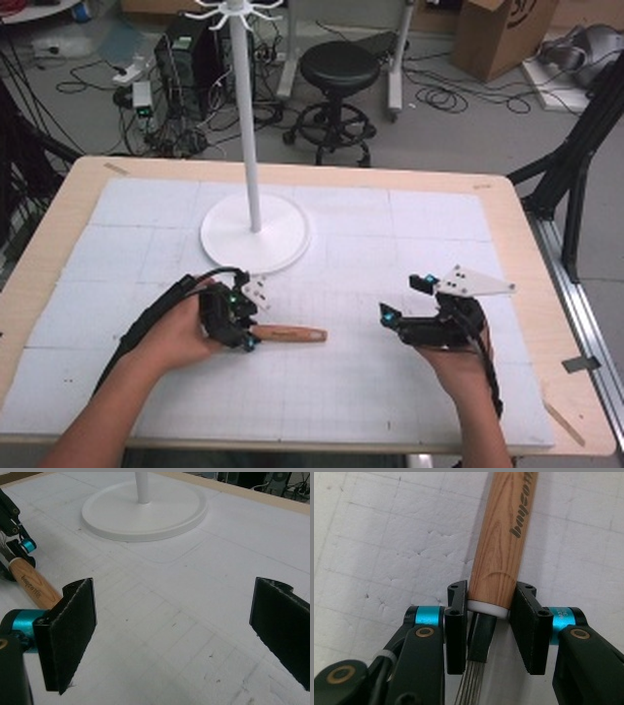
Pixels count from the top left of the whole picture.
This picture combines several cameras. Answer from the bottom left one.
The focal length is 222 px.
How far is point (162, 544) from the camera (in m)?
0.296
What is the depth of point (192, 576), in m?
0.248
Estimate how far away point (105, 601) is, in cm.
23.0
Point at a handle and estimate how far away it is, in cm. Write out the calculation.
Position in the image: (33, 585)
Edges: (25, 590), (41, 576)
Span in pixels = √((41 - 25)² + (590 - 576)²) = 21 px
Actual span ≈ 2.2 cm
Distance = focal length × actual span / span in pixels = 222 × 2.2 / 21 = 23.3 cm
